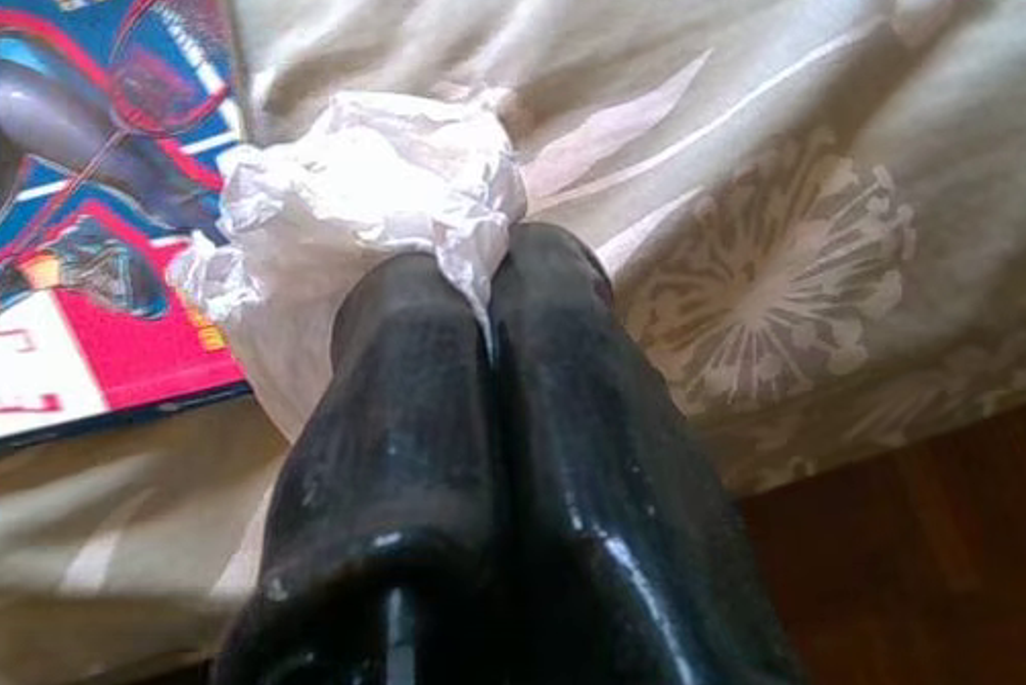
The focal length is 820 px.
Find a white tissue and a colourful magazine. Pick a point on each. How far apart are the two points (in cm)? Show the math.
White tissue: pixel (389, 174), depth ≈ 9.9 cm
Colourful magazine: pixel (25, 121), depth ≈ 24.2 cm
Difference in the image plane ≈ 12.9 cm
Depth difference = 24.2 - 9.9 = 14.3 cm
Straight-line distance = √(difference in the image plane² + depth difference²) = √(12.9² + 14.3²) = 19.3 cm
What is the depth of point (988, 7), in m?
0.226
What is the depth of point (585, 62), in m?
0.238
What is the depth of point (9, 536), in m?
0.236
